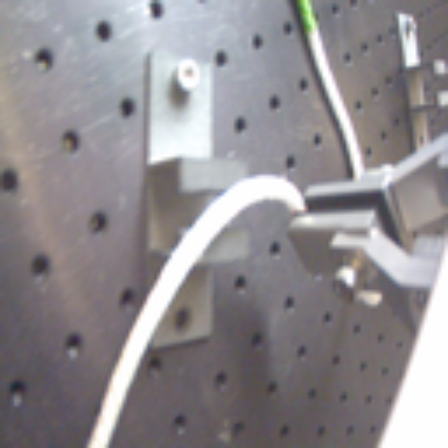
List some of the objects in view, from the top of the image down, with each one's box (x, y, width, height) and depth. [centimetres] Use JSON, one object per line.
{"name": "gray metal bracket", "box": [396, 14, 52, 136], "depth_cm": 26.1}
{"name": "gray metal bracket", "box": [147, 52, 101, 294], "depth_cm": 11.4}

